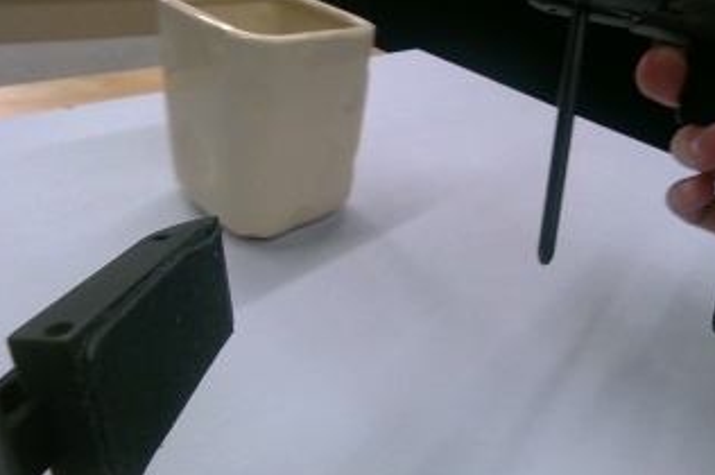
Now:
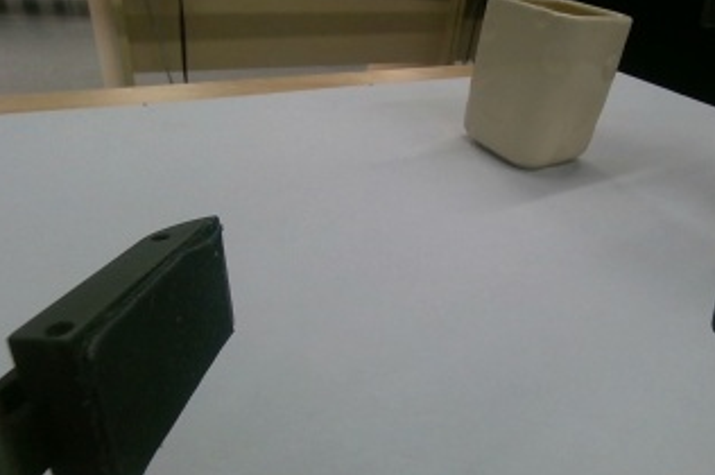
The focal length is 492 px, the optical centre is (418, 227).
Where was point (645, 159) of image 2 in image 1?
[436, 191]
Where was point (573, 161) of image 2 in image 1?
[333, 213]
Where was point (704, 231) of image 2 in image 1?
[486, 310]
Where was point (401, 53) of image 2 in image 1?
hidden
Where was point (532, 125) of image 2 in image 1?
[248, 186]
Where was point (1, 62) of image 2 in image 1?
out of view
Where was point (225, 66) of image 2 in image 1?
out of view
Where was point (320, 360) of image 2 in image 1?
out of view
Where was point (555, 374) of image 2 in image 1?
out of view
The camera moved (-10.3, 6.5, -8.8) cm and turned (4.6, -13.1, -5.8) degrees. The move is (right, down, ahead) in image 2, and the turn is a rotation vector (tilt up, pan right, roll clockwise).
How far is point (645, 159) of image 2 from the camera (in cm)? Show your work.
Same point in image 1: (436, 191)
Lens distortion: small
With the camera's turn undone = (436, 191) rotated by (-4.6, 13.1, 5.8) degrees = (553, 238)
Shift in x = 553 - 645 = -92 px
Pixels from centre = 553 - 418 = 135 px
Depth = (focal length * move right - pixels from centre * move ahead) / shift = (492 * (-10.3) - 135 * (-8.8)) / (-92) = (-5067.6 - (-1188)) / (-92) = -3879.6 / (-92) = 42.2 cm
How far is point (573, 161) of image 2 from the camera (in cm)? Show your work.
Same point in image 1: (333, 213)
Lens distortion: small
With the camera's turn undone = (333, 213) rotated by (-4.6, 13.1, 5.8) degrees = (446, 250)
Shift in x = 446 - 573 = -127 px
Pixels from centre = 446 - 418 = 28 px
Depth = (focal length * move right - pixels from centre * move ahead) / shift = (492 * (-10.3) - 28 * (-8.8)) / (-127) = (-5067.6 - (-246.4)) / (-127) = -4821.2 / (-127) = 38.0 cm
